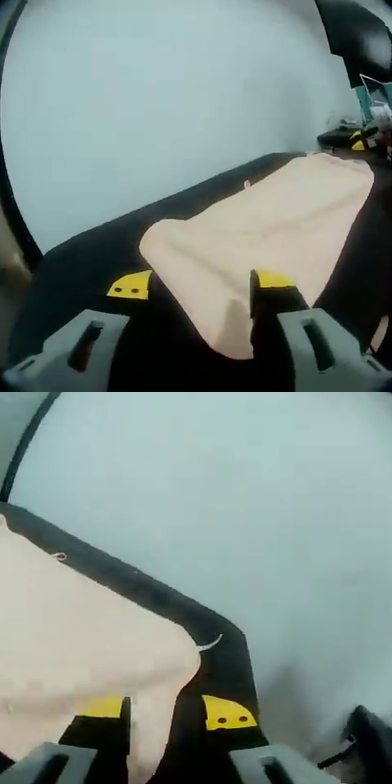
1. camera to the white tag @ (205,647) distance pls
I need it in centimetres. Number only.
36.3
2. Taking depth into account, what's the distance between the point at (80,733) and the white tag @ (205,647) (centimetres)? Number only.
31.6
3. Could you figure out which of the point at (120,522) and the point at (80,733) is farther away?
point at (120,522)
